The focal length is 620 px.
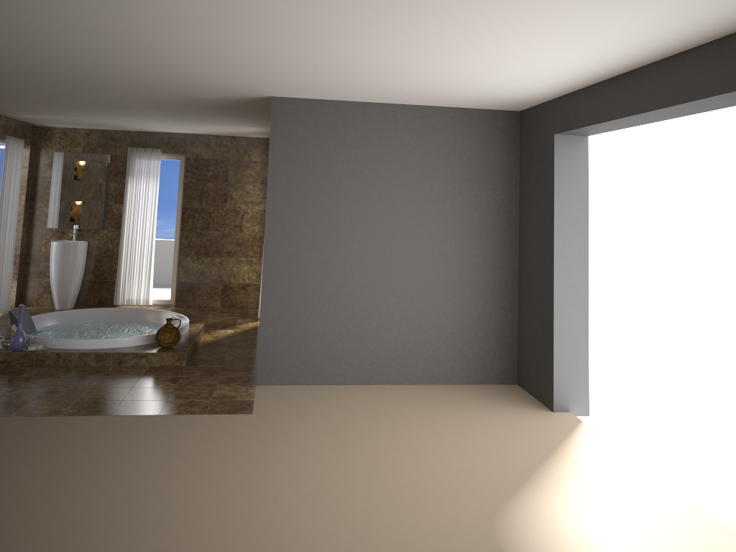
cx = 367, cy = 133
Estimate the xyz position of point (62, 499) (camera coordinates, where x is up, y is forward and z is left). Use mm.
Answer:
(-1893, 3213, 1582)

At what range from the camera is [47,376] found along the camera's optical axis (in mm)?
5335

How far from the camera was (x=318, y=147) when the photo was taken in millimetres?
5585

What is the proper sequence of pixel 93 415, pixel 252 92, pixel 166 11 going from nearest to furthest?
1. pixel 166 11
2. pixel 93 415
3. pixel 252 92

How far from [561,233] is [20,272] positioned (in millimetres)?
7316

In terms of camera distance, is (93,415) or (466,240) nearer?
(93,415)

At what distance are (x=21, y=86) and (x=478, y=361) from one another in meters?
4.78

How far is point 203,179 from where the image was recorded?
912 cm

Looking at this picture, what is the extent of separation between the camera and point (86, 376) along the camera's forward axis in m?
5.35

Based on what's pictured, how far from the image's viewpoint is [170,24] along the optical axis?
3.37 metres

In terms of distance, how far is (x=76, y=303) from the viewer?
8696mm

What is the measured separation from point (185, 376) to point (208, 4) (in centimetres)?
380

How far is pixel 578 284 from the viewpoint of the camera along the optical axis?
502cm

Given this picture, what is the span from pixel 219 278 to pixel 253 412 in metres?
4.57

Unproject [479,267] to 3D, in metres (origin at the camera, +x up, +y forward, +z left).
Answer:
(-1.22, 5.68, -1.02)

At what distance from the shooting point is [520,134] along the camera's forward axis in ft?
19.2

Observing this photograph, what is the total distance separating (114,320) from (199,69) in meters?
4.29

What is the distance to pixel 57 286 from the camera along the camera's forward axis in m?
8.32

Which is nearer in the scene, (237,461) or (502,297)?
(237,461)

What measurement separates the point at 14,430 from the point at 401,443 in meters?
2.56

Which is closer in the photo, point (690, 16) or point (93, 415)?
point (690, 16)

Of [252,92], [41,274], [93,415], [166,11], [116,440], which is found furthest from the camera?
[41,274]

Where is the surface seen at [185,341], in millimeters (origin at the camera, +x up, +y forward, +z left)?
(-2105, 6290, 1852)
